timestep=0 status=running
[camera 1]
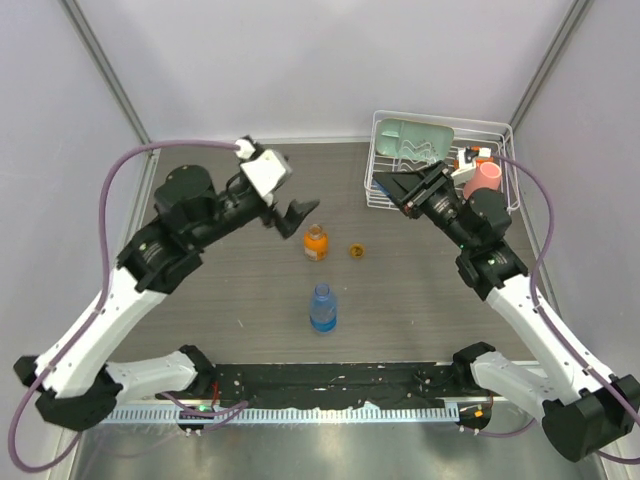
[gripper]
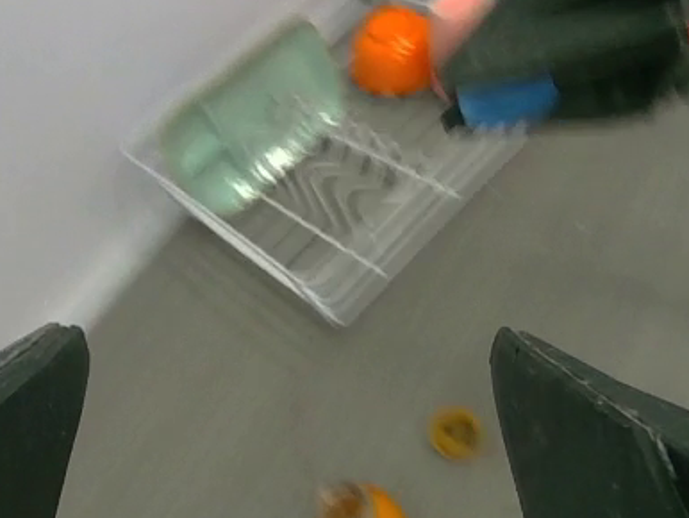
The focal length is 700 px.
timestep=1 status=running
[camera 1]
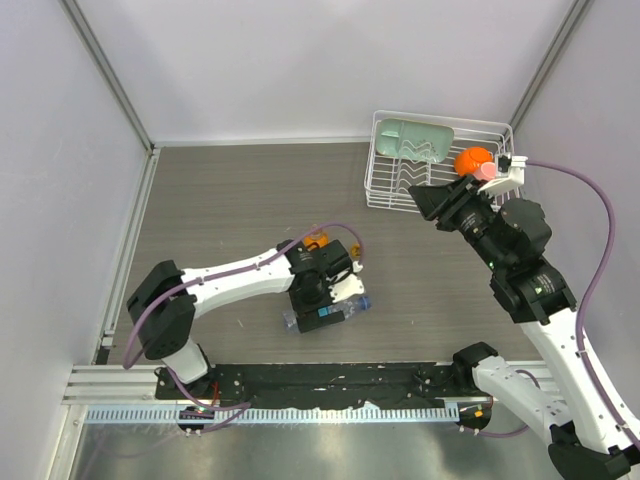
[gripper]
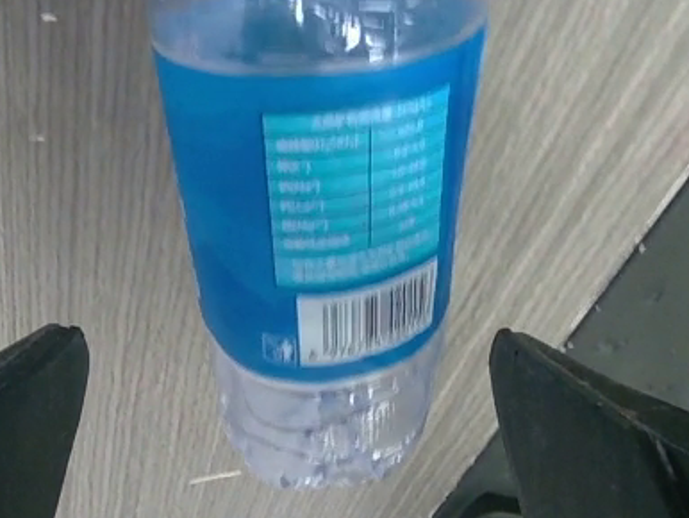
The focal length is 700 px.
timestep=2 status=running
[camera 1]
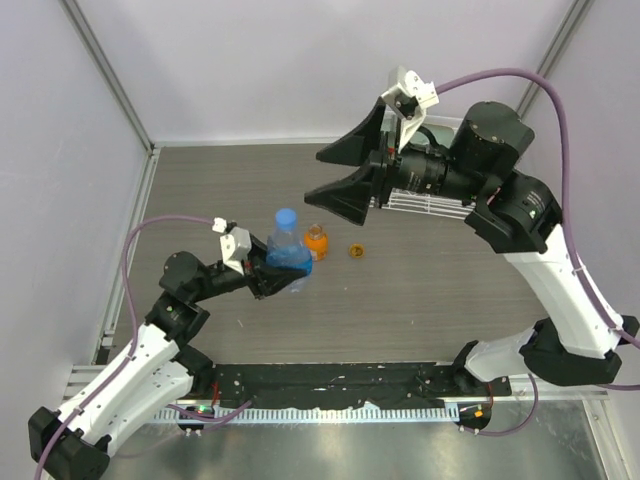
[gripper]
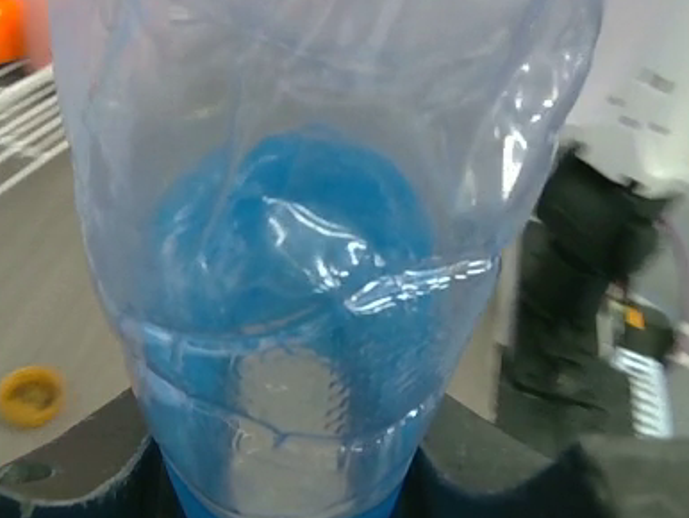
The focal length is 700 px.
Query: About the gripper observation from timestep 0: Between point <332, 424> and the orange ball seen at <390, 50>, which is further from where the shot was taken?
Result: The orange ball seen at <390, 50>
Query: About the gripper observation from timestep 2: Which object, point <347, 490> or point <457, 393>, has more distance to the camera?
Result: Point <457, 393>
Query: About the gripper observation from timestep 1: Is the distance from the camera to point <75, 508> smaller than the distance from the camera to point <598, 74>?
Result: No
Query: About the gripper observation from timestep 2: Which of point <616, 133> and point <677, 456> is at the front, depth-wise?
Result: Point <677, 456>
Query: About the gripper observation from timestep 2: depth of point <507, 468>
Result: 0.077 m
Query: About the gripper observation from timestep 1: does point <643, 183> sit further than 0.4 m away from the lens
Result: No
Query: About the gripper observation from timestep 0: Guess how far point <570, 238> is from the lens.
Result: 0.654 m
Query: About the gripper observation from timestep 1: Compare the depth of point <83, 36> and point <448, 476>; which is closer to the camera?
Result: Point <83, 36>
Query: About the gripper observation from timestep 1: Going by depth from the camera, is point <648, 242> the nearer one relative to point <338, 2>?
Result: No
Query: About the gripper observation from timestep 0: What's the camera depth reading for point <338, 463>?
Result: 0.587 m
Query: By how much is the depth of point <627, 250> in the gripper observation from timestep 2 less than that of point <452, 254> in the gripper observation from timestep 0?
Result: 0.197 m
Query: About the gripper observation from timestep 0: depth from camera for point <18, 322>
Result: 0.720 m
